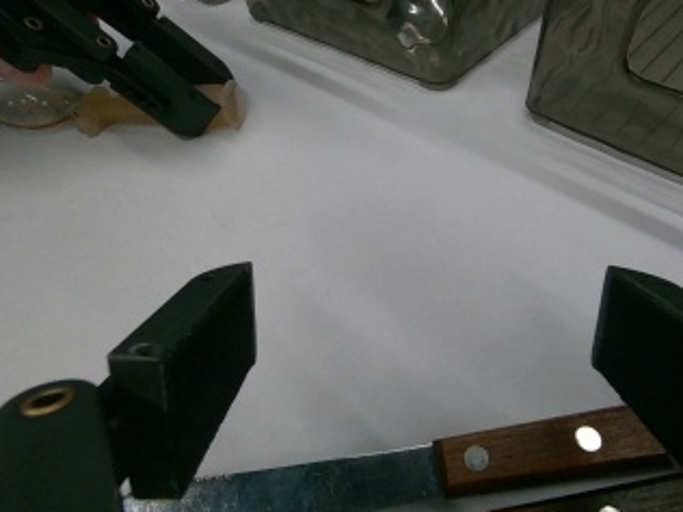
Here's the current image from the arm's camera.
**Question:** Depth to the wooden-handled knife at pixel x=537, y=443, please. Measure in millimeters.
**Answer:** The wooden-handled knife at pixel x=537, y=443 sits about 111 millimeters away.

**Question:** How far back from the lens is point x=3, y=428, in millimeters?
**Answer:** Its depth is about 54 millimeters.

**Question:** Between point x=143, y=173 and the wooden-handled knife at pixel x=537, y=443, how far is it, in millimeters?
**Answer:** I get 187 millimeters.

